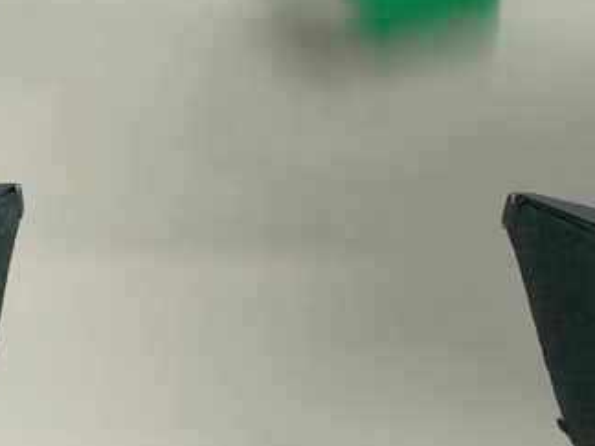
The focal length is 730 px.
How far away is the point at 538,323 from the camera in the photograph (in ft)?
0.329

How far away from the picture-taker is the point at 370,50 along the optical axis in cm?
16.6

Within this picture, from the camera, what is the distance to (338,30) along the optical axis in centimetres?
16.8

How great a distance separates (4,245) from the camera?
9.1 centimetres

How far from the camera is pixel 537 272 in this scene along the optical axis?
98 millimetres

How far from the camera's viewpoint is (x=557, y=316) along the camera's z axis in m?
0.095
